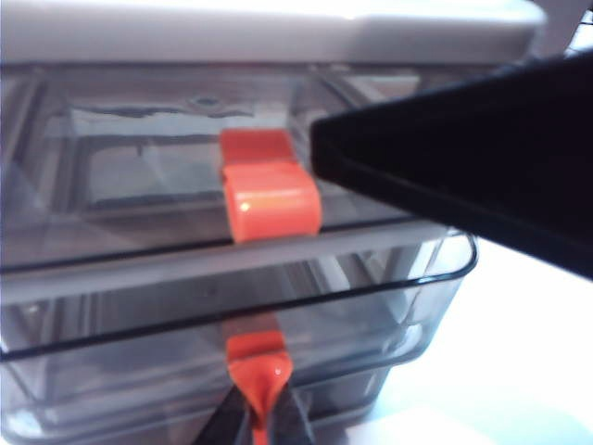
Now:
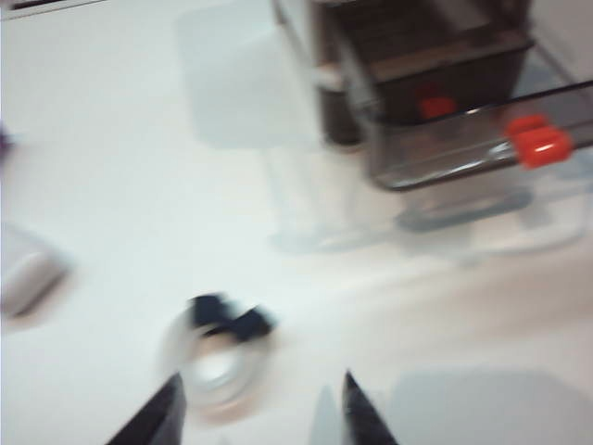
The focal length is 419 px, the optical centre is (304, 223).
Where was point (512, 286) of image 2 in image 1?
out of view
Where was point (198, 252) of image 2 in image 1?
out of view
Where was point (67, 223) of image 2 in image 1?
out of view
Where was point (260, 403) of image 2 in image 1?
out of view
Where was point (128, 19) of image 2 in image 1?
out of view
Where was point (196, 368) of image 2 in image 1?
out of view
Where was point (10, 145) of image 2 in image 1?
out of view
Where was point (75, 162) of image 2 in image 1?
out of view
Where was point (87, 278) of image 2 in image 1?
out of view
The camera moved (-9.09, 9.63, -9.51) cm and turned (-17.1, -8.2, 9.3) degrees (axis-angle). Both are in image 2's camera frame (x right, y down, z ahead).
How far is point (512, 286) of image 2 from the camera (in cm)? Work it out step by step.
Match in image 1: out of view, so can't triangulate
Depth ≈ 21.6 cm
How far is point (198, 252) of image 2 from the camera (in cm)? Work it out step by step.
Match in image 1: out of view, so can't triangulate
Depth ≈ 24.8 cm
